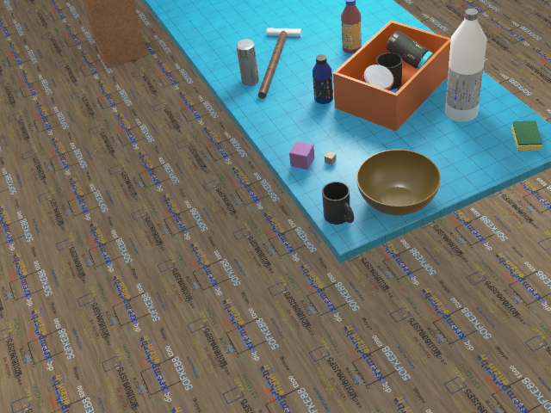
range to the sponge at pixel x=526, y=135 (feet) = 6
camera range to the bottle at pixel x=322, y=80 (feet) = 7
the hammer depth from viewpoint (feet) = 8
